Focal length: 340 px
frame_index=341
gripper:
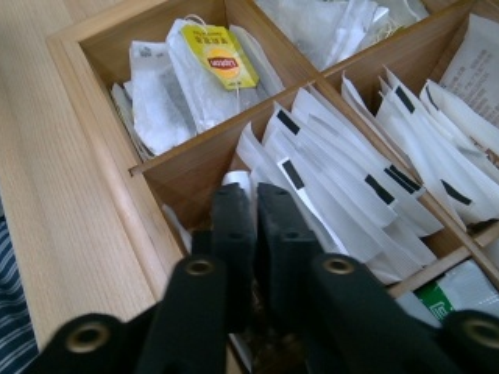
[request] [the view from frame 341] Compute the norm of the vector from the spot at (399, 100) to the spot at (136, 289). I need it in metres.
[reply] Roughly 0.140 m in a straight line.
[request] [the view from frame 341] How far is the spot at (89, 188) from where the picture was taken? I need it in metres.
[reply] The spot at (89, 188) sits about 0.187 m away.
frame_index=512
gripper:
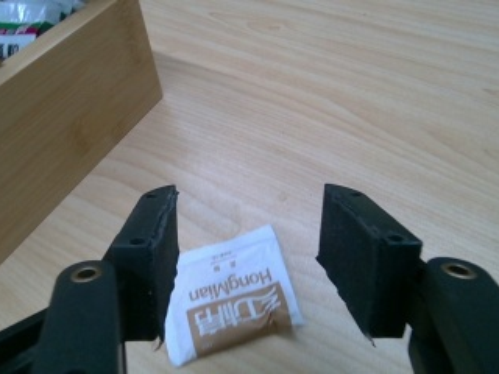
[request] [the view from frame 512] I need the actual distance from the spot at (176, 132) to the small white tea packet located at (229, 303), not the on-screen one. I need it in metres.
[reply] Best guess: 0.114 m.
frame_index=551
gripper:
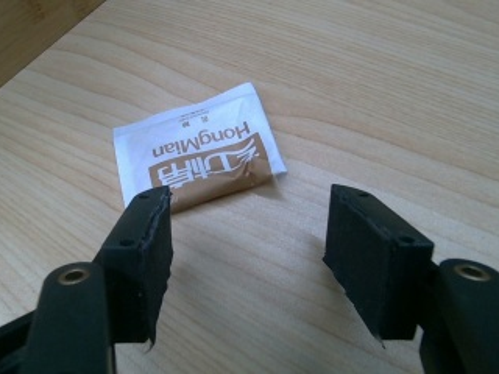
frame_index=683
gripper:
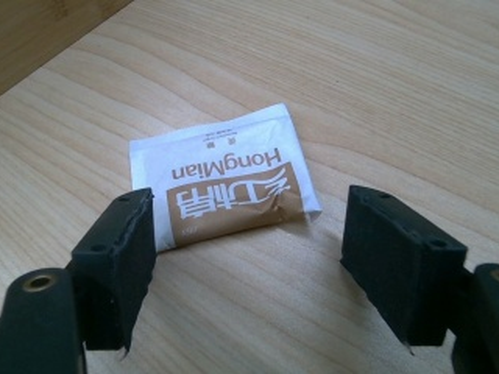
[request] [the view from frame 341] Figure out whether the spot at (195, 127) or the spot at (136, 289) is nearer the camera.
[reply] The closer one is the spot at (195, 127).
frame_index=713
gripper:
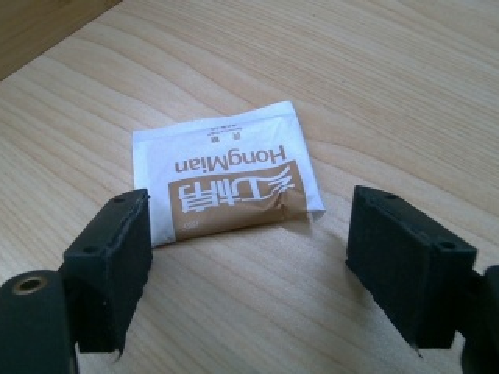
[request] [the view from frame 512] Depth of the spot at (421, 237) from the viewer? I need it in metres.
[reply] Maybe 0.174 m.
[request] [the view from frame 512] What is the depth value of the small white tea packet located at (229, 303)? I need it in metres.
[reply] Looks like 0.149 m.
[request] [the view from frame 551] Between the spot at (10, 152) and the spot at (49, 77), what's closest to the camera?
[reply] It looks like the spot at (10, 152) is nearer.
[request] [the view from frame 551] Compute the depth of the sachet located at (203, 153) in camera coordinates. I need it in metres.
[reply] 0.126 m or so.
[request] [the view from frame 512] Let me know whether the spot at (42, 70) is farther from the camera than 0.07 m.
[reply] yes
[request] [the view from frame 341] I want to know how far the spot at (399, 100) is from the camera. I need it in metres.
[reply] About 0.122 m from the camera.
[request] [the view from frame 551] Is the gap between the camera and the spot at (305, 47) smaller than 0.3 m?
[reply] yes
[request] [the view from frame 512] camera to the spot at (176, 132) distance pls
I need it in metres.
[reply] Estimated at 0.214 m.
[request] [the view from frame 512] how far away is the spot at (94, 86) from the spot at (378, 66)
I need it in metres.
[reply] Close to 0.193 m.
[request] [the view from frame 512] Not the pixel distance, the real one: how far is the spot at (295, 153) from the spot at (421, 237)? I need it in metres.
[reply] They're about 0.079 m apart.
